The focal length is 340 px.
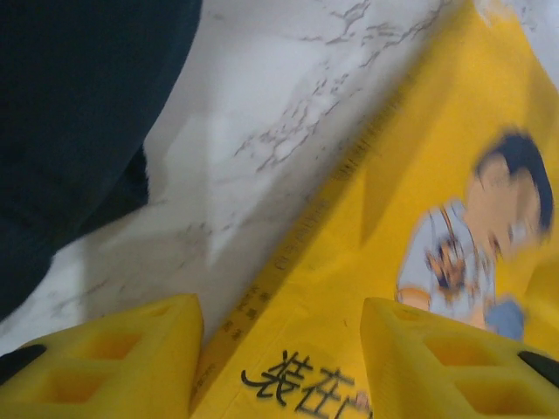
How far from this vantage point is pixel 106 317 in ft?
0.273

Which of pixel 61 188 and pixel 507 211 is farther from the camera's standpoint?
pixel 507 211

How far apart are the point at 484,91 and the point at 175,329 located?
13.0cm

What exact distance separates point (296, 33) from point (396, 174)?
53 millimetres

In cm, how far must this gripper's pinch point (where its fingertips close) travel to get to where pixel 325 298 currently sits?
1.3

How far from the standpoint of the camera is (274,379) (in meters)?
0.088

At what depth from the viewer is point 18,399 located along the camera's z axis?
0.169 ft

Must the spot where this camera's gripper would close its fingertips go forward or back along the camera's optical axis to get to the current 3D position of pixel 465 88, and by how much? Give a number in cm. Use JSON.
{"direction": "forward", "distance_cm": 2.5}

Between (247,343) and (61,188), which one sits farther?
(247,343)

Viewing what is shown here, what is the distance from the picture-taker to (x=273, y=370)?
0.289 feet

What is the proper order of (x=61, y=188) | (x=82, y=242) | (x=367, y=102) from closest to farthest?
(x=61, y=188) → (x=82, y=242) → (x=367, y=102)

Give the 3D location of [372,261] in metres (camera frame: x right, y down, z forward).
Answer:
(0.029, 0.016, 0.104)

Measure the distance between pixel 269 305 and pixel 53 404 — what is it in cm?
4.9

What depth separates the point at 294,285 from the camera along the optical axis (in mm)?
92

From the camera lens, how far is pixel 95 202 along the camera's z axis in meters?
0.063

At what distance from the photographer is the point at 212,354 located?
88 millimetres

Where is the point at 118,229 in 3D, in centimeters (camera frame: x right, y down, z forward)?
(-3.9, 0.5, 8.4)

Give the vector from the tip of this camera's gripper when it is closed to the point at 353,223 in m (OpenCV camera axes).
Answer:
(0.021, -0.025, 0.005)

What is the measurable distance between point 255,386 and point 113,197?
58mm

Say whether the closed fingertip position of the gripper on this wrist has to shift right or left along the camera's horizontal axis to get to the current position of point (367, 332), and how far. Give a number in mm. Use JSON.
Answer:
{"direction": "right", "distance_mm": 23}

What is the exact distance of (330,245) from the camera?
0.319 ft

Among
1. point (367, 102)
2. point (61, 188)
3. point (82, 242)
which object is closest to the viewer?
point (61, 188)

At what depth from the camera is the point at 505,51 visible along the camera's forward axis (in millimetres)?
129

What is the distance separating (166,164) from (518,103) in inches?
5.30

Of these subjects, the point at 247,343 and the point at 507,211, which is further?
the point at 507,211

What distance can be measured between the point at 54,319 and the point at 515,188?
6.27 inches

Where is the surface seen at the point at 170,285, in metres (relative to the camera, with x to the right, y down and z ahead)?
(-0.028, 0.020, 0.090)
